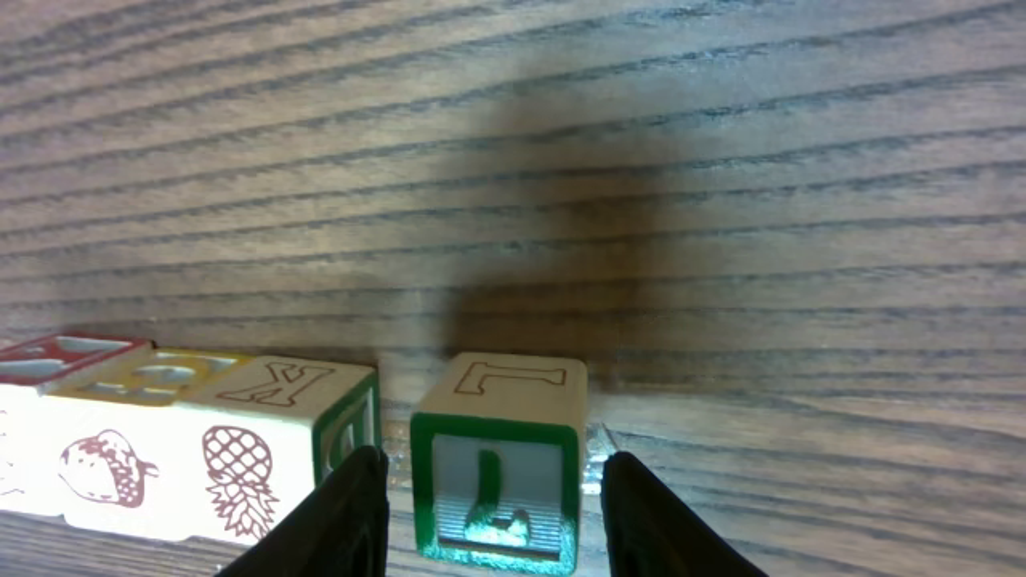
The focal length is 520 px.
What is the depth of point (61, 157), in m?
0.126
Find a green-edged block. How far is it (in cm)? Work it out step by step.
Pixel: (492, 545)
Edge pixels: (415, 487), (579, 501)
Size in pixels = sqrt((579 - 415)^2 + (501 - 487)^2) = 165 px
Physical size ≈ 2.7 cm
Depth = focal length * physical size / size in pixels = 520 * 2.7 / 165 = 8.5 cm
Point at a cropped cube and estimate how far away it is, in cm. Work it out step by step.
Pixel: (497, 425)
Edge pixels: (412, 456), (581, 468)
Size in pixels = sqrt((581 - 412)^2 + (468 - 456)^2) = 169 px
Physical size ≈ 2.8 cm
Depth = focal length * physical size / size in pixels = 520 * 2.8 / 169 = 8.6 cm
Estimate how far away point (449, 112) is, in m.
0.107
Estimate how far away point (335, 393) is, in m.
0.108
